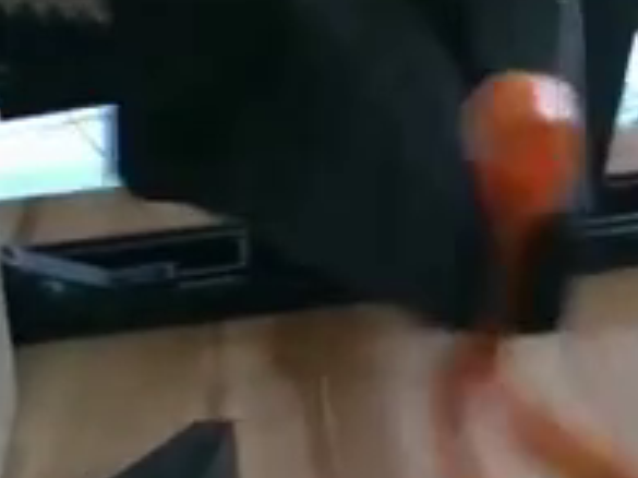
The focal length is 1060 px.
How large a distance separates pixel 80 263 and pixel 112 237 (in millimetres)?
31

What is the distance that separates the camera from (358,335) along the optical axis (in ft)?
1.700

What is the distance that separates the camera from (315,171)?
4.40 inches

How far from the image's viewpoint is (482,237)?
0.288 feet

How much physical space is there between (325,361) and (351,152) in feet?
1.321

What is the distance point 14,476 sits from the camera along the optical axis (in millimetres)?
444

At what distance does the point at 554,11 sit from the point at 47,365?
446 mm

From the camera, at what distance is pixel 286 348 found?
0.512 metres

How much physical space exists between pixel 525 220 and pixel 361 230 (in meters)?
0.020

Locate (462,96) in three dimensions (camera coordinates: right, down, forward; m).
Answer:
(0.014, -0.013, 0.100)

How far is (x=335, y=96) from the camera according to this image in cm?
10.6

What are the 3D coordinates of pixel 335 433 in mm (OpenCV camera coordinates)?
(8, 83, 450)

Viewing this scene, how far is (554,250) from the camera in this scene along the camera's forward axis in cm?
8.7

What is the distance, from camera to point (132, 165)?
0.485 feet

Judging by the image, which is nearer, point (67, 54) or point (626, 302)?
point (67, 54)

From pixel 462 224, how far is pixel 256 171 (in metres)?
0.046

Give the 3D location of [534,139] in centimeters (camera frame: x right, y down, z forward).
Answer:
(1.9, -0.8, 9.0)

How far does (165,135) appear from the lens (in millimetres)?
145
